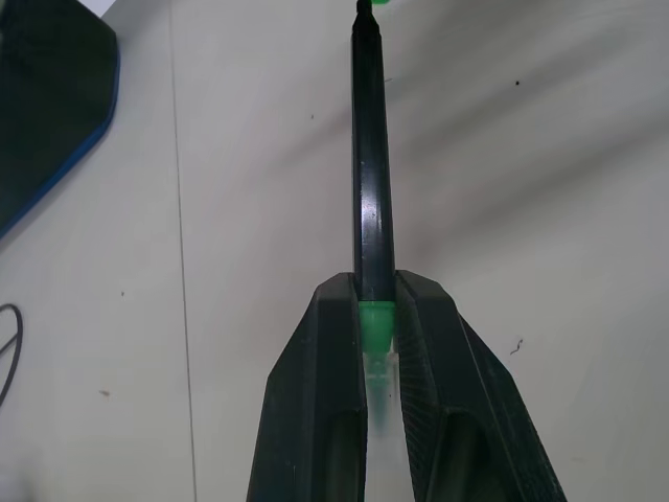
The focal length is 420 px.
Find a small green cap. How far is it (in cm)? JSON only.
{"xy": [377, 314], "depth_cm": 9.1}
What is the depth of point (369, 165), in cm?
10.2
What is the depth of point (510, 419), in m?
0.061
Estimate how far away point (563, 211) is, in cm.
14.8
